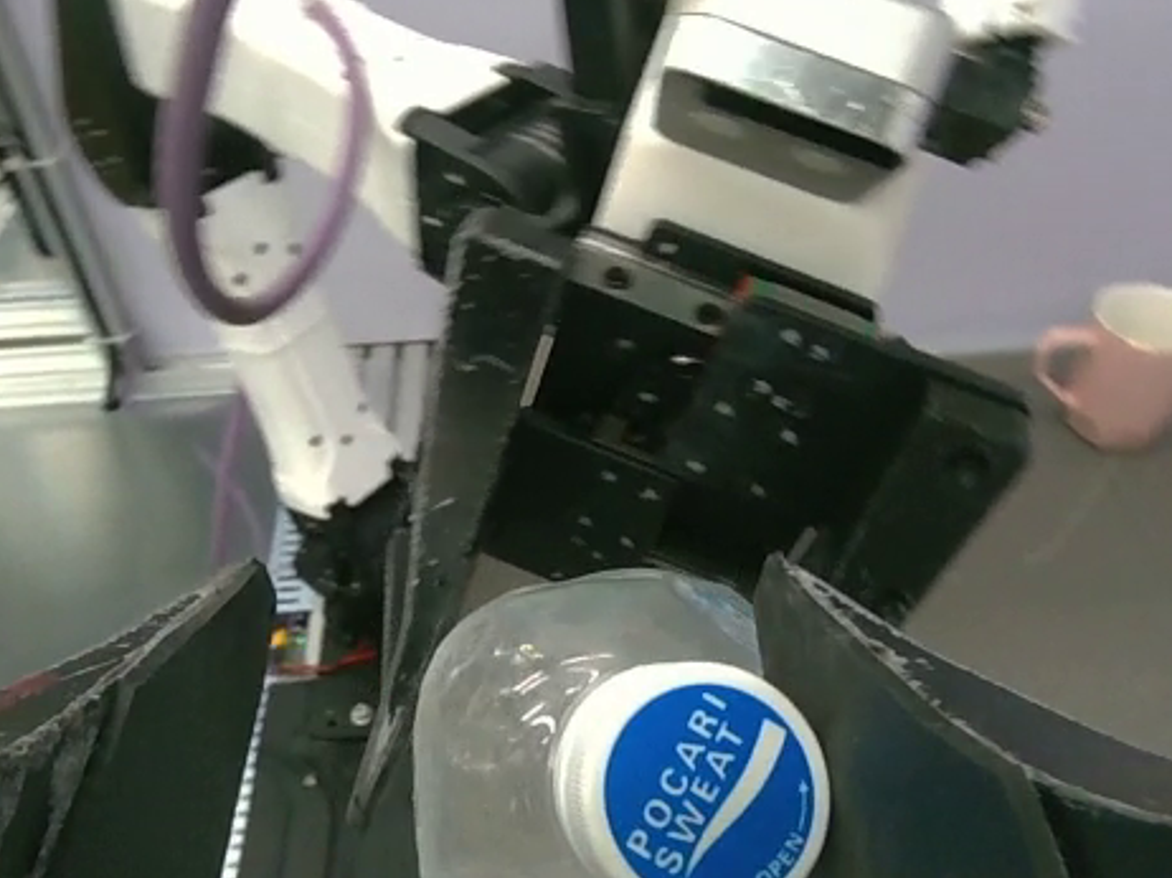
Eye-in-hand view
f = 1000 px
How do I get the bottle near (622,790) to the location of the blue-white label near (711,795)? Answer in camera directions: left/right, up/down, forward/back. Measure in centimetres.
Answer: right by 1.0 centimeters, down by 0.1 centimeters, forward by 0.1 centimeters
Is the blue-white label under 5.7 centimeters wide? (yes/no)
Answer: yes
